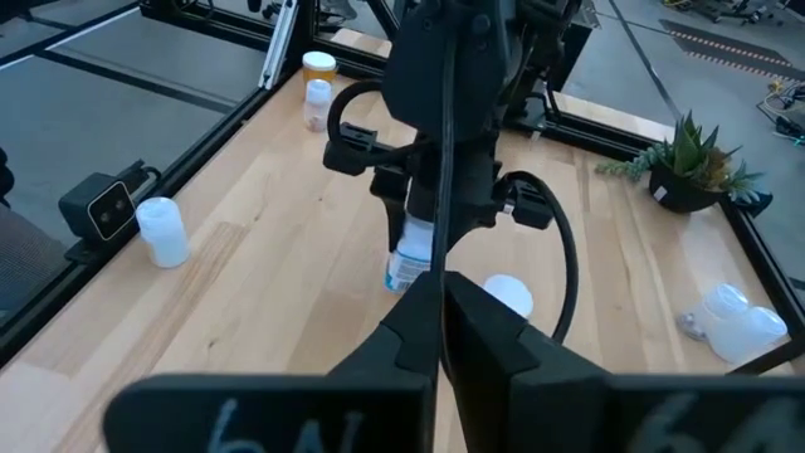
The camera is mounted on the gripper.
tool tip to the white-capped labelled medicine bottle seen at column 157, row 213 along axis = 22.7 centimetres
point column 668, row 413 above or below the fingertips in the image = Below
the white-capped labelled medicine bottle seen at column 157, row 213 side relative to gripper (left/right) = Left
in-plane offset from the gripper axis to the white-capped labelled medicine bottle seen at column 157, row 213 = Left by 21.8 centimetres, then down by 5.6 centimetres
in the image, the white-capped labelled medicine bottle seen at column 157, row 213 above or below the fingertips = Above
